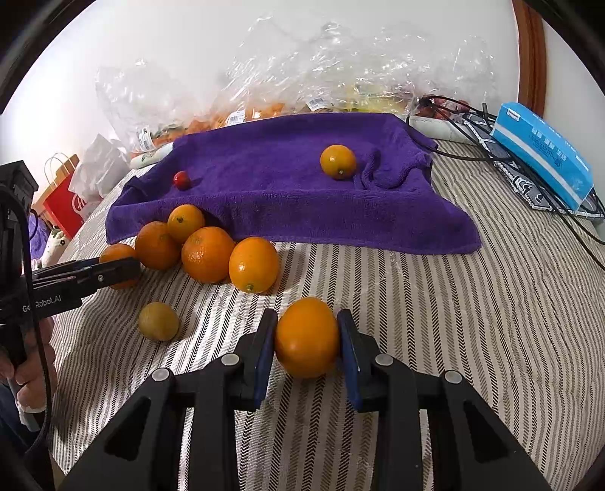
The Euclidean distance from the surface at <284, 204> to the surface at <155, 342> measures thirteen centimetres.
Out of the surface at <363, 66> and the surface at <332, 407>, closest to the camera is the surface at <332, 407>.
The camera is separated from the surface at <318, 392> by ten centimetres.
Checking the surface at <284, 204> against the surface at <346, 389>, the one with less depth is the surface at <346, 389>.
The photo places the surface at <126, 137> at a depth of thirty-five centimetres.
The distance between the lens and the surface at <155, 342> is thirteen centimetres.
From the surface at <332, 407> to the surface at <126, 137> it is fifty-nine centimetres.
The direct distance between the surface at <318, 392> and the surface at <363, 66> works out to forty-three centimetres.
